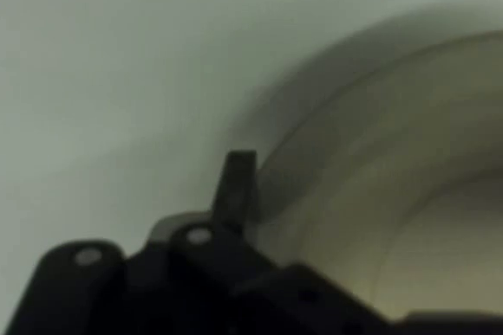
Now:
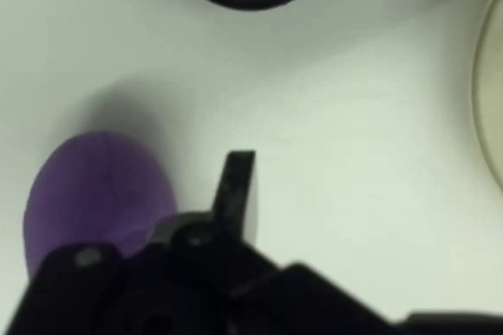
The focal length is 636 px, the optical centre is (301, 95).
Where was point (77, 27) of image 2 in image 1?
out of view
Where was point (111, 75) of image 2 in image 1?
out of view
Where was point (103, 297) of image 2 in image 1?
on the gripper
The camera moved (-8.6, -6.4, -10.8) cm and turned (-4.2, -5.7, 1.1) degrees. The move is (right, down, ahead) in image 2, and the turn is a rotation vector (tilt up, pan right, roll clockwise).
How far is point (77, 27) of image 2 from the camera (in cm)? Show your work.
Match in image 1: out of view, so can't triangulate
Estimated depth: about 28.3 cm
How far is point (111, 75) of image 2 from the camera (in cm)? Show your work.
Match in image 1: out of view, so can't triangulate
Estimated depth: about 28.7 cm
